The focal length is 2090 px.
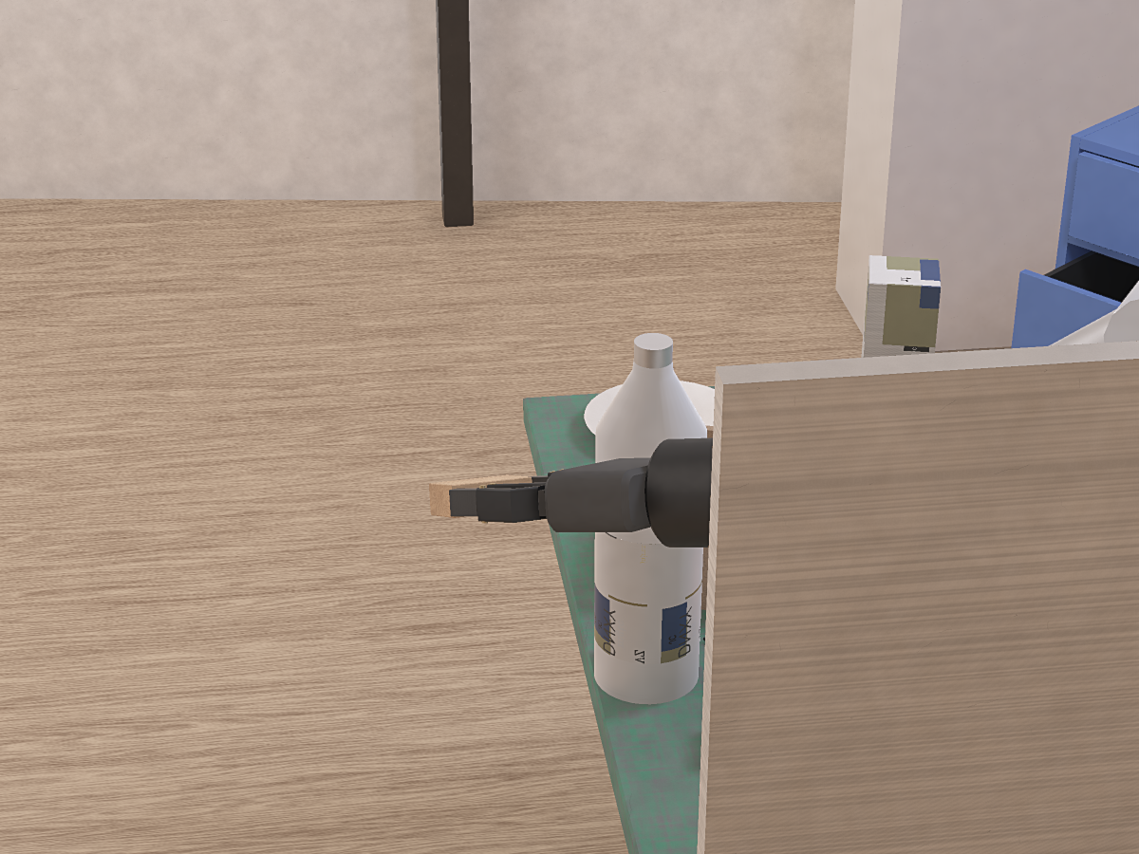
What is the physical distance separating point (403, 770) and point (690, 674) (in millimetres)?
1005

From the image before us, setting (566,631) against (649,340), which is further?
(566,631)

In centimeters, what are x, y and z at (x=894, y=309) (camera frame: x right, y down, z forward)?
(31.1, -11.2, 199.8)

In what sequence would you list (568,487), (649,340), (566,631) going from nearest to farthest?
1. (568,487)
2. (649,340)
3. (566,631)

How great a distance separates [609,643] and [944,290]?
2.071 m

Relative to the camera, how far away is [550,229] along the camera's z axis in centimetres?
418.3

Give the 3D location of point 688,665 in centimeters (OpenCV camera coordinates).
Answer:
(9.8, 19.6, 172.0)

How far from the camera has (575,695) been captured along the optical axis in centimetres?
279.7

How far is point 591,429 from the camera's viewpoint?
2094 millimetres

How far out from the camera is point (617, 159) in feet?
14.002

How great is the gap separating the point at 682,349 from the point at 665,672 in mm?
2032

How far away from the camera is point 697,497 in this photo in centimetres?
139.1

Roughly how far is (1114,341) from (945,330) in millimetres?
2527

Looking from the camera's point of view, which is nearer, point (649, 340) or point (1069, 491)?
point (1069, 491)

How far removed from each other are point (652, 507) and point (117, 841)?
4.440 feet

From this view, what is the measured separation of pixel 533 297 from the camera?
3.899 m

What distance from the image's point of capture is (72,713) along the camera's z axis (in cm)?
276.1

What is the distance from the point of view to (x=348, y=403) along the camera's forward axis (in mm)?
3527

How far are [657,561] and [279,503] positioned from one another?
5.468ft

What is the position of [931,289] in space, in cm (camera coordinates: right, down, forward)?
(34.4, -13.0, 198.4)

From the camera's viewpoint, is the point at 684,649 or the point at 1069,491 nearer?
the point at 1069,491

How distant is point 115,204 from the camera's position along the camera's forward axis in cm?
429.4

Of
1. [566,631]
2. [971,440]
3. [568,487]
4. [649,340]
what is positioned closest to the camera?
[971,440]
